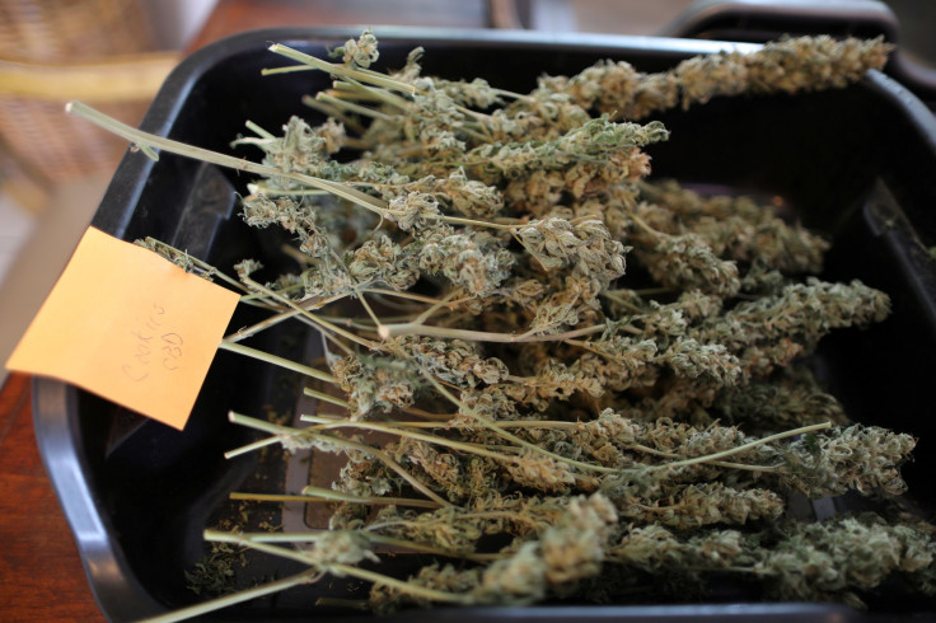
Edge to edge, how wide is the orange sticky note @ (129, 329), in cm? My estimate is 7.6 cm.
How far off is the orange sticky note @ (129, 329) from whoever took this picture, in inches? 11.9 in from the camera.
